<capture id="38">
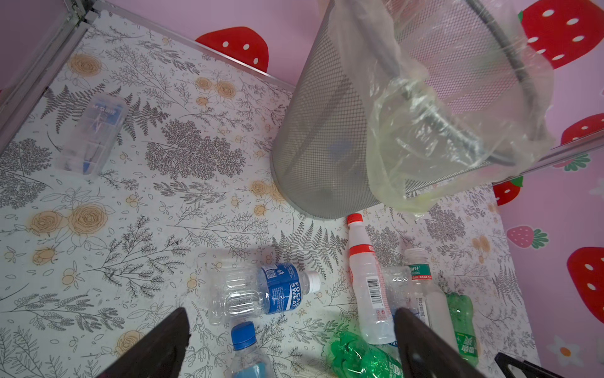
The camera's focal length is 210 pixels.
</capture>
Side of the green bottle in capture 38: right.
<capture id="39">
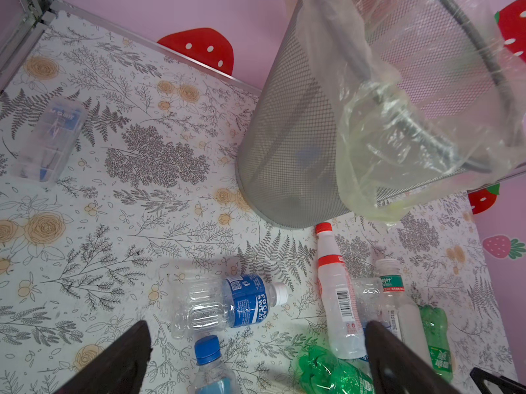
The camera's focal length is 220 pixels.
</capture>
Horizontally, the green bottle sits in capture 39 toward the right.
